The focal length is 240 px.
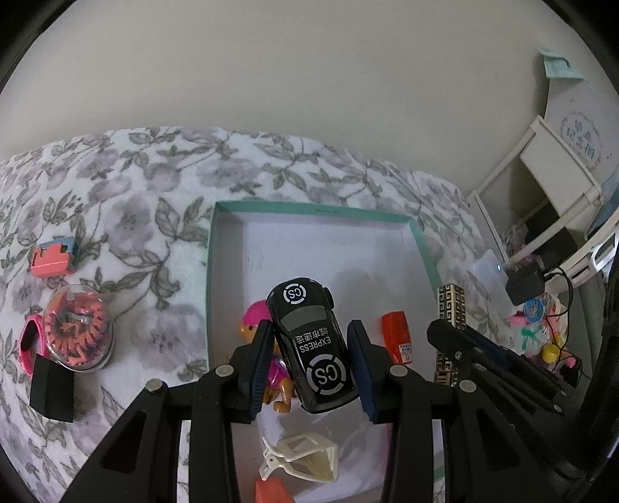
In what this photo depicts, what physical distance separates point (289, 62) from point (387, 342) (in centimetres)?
37.7

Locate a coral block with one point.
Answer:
(52, 259)

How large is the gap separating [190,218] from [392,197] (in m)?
0.277

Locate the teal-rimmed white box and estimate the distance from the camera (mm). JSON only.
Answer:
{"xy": [310, 209], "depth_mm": 238}

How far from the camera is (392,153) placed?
1.239 ft

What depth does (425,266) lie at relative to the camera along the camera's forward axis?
0.836ft

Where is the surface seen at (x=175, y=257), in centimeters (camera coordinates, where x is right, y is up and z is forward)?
(-12.4, 0.7, 19.8)

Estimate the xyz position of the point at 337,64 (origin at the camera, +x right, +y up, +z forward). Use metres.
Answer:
(0.043, 0.293, 0.250)

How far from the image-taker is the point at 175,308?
0.179 m

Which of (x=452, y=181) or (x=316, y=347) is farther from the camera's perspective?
(x=452, y=181)

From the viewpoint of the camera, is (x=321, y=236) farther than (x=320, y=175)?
No

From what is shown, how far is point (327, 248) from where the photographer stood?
24.7cm

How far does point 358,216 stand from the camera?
259mm

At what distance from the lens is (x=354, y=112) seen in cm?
32.1

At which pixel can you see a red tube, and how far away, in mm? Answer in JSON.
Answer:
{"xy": [397, 341], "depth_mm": 198}

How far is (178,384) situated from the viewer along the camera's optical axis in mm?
151

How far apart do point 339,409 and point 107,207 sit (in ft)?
1.049

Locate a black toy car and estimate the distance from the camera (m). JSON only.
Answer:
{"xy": [312, 346], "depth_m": 0.103}

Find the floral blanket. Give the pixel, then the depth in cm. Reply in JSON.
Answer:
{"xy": [135, 182], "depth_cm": 22.1}

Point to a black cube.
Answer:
(52, 389)

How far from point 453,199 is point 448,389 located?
0.450 m

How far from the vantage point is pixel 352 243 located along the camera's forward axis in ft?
0.848

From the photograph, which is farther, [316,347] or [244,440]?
[244,440]
